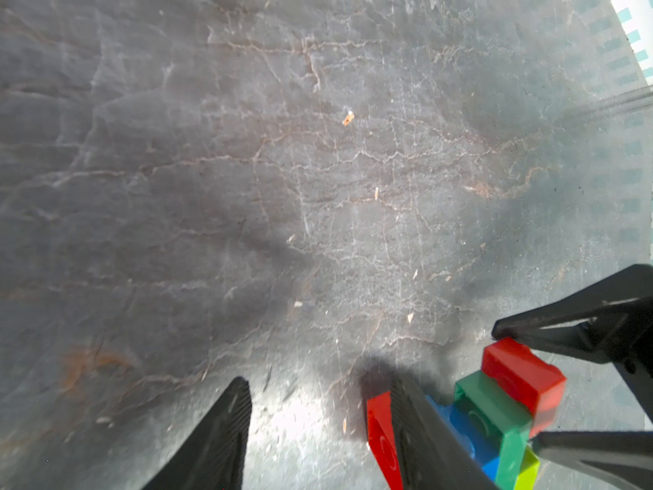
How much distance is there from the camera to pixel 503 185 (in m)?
0.227

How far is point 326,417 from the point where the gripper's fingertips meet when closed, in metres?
0.049

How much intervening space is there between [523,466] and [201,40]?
248 mm

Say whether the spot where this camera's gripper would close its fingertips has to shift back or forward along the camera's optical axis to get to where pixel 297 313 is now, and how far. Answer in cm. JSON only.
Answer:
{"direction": "forward", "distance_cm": 2.9}

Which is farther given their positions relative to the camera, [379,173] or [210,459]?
[379,173]

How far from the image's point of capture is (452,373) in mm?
191

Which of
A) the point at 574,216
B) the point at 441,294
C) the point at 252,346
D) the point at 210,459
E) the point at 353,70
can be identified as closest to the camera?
the point at 210,459

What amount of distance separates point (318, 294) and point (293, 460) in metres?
0.070

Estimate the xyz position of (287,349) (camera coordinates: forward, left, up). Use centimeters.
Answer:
(12.3, 1.8, -4.4)

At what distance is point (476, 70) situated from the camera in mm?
205

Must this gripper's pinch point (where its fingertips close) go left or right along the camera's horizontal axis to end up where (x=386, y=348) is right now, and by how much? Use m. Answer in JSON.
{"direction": "right", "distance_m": 0.037}

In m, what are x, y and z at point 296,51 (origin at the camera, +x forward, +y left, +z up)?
(0.123, 0.014, 0.083)

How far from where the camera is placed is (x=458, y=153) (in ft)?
0.633

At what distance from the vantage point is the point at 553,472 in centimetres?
28.5

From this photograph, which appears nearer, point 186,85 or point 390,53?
point 186,85

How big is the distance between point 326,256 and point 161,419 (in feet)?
0.287

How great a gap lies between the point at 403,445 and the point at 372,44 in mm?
171

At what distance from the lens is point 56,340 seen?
0.264 ft

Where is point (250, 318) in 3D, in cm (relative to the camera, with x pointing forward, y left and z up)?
(11.3, 3.2, -2.9)

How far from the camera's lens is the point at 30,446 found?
0.256 ft

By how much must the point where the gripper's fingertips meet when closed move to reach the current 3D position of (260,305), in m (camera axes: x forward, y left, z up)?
(0.020, 0.025, 0.024)

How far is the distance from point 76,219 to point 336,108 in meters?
0.114

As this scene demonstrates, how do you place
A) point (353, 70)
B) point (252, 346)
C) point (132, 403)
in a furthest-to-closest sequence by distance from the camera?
point (353, 70) → point (252, 346) → point (132, 403)

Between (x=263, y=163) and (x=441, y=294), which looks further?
(x=441, y=294)

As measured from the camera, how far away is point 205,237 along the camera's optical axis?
0.339 ft

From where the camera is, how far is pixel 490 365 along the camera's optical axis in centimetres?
16.0

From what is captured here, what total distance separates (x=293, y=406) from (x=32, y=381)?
9.1cm
